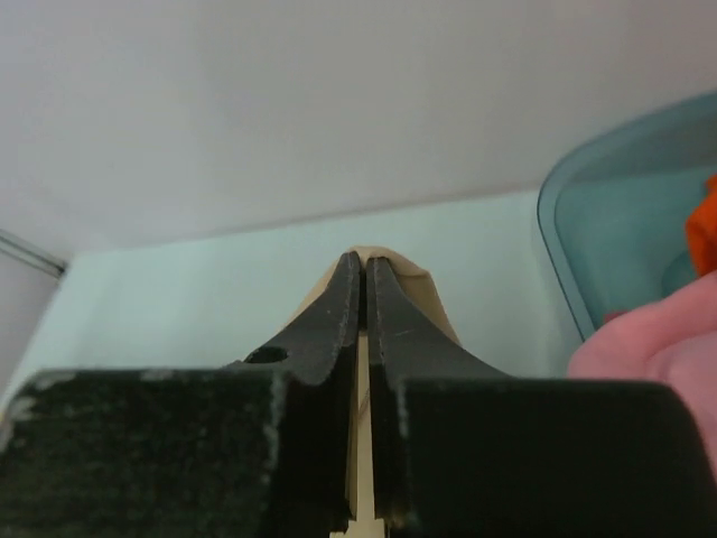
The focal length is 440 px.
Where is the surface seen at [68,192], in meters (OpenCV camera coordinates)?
(-0.365, -0.098, 0.536)

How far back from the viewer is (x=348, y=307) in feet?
0.323

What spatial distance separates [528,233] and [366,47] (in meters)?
0.267

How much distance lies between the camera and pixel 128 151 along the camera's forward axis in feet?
1.540

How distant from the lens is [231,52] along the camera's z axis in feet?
1.199

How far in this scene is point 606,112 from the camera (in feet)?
1.212

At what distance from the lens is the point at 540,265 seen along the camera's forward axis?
46.2 centimetres

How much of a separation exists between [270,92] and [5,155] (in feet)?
1.129

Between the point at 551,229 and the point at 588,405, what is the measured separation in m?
0.467

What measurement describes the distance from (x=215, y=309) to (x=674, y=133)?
1.928 ft

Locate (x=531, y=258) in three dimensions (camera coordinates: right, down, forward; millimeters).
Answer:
(181, -14, 470)

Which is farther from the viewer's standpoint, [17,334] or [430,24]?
[17,334]

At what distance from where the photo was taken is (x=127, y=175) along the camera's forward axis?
19.62 inches

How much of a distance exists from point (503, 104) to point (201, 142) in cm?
29.6

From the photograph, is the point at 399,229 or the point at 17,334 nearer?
the point at 399,229

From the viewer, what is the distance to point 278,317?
0.580 m

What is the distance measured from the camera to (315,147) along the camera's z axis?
0.435 meters

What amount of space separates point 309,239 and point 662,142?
1.327ft

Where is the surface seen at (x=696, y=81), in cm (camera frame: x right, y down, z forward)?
(26.2, -14.9, 34.1)

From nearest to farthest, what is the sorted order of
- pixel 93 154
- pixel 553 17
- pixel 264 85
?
pixel 553 17, pixel 264 85, pixel 93 154

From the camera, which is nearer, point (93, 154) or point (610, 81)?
point (610, 81)

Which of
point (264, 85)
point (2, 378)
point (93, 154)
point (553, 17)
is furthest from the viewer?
point (2, 378)

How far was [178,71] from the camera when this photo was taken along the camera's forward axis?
386 mm
